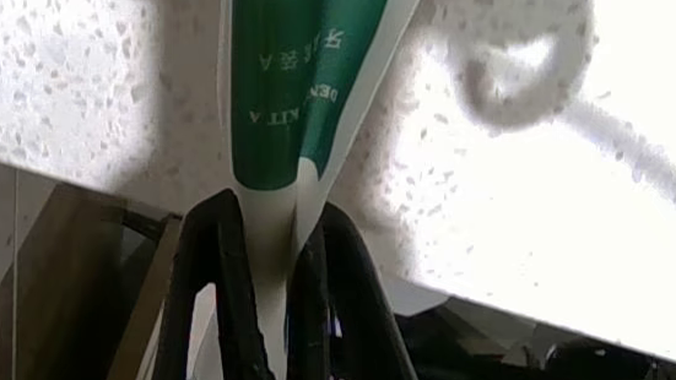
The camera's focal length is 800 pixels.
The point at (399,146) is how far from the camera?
Roughly 0.231 m.

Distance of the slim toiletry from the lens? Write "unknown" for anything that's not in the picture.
Roughly 0.103 m.

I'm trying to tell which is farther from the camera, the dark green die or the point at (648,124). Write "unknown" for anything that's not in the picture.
unknown

